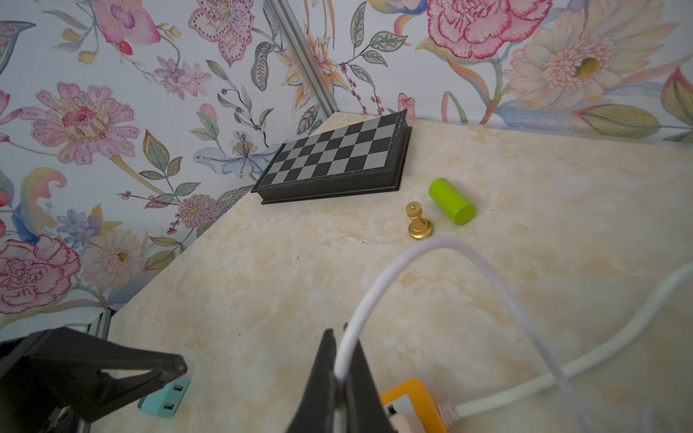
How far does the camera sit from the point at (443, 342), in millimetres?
224

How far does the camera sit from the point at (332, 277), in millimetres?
329

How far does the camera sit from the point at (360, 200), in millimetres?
402

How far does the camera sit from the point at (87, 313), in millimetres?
551

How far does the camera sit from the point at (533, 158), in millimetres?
304

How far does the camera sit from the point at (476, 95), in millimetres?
386

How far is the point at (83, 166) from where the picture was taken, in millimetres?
475

